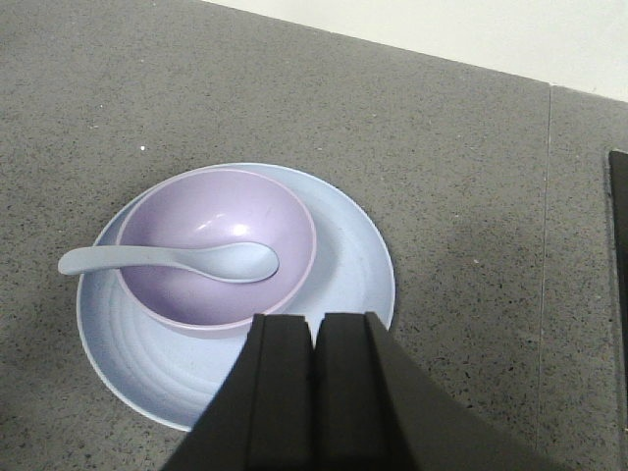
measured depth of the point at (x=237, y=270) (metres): 0.37
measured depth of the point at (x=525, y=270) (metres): 0.41
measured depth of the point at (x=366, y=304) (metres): 0.36
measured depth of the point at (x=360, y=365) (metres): 0.10
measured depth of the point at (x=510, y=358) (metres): 0.36
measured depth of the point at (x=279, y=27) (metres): 0.62
